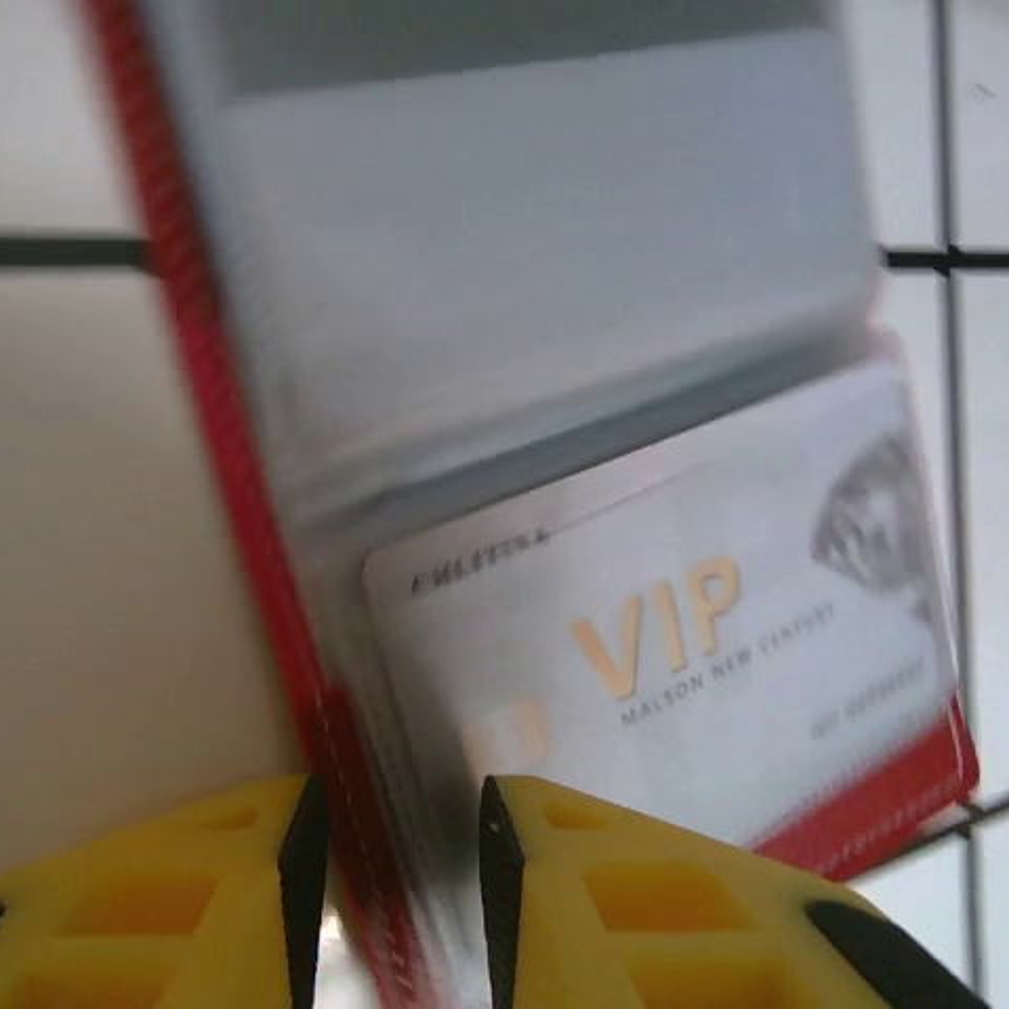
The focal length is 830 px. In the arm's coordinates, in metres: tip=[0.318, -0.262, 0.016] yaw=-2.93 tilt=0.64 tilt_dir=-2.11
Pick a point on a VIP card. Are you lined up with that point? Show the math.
VIP card: at (680, 652)
Where the gripper would land if it went straight down: (391, 803)
Offset right in the image ≈ 0.043 m
Offset up in the image ≈ 0.014 m
Image right, in the arm's axes = (cos(yaw), sin(yaw)) = (cos(-2.93), sin(-2.93)) = (-0.978, -0.210)
Image up, in the arm's axes = (-sin(yaw), cos(yaw)) = (0.210, -0.978)
Move = offset right × image right + offset up × image up = 0.043 × (-0.978, -0.210) + 0.014 × (0.210, -0.978) = (-0.039, -0.023) m
Target = tip + move = (0.318, -0.262) + (-0.039, -0.023) = (0.279, -0.285) m
Length of the move = √((-0.039)² + (-0.023)²) = 0.045 m
Lined up (within 0.02 m)? 0.045 ≥ 0.02, so no
